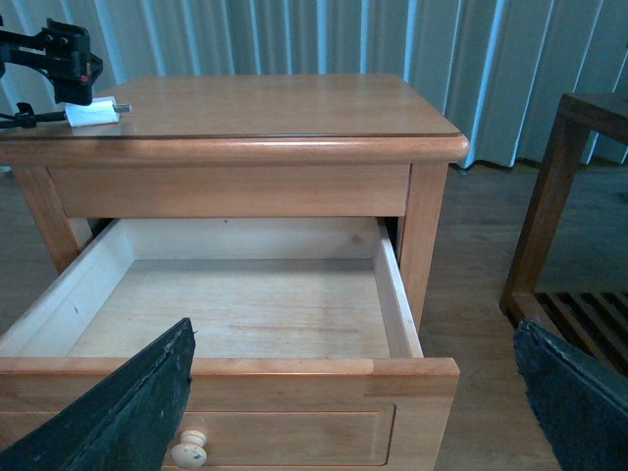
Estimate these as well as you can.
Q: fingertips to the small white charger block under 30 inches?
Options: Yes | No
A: Yes
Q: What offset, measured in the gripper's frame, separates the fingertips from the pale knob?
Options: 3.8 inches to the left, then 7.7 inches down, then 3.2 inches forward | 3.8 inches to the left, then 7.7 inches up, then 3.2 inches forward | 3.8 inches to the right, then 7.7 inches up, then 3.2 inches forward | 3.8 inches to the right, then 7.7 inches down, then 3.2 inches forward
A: 3.8 inches to the left, then 7.7 inches down, then 3.2 inches forward
